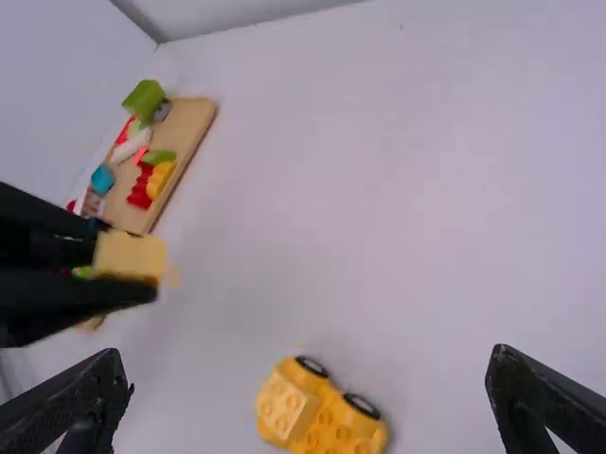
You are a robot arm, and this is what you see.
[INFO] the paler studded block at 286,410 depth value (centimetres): 24.4
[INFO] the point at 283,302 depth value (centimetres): 33.2
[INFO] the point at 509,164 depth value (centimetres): 26.7
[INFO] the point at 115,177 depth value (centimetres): 63.5
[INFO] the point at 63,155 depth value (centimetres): 72.9
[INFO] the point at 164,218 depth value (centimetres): 50.4
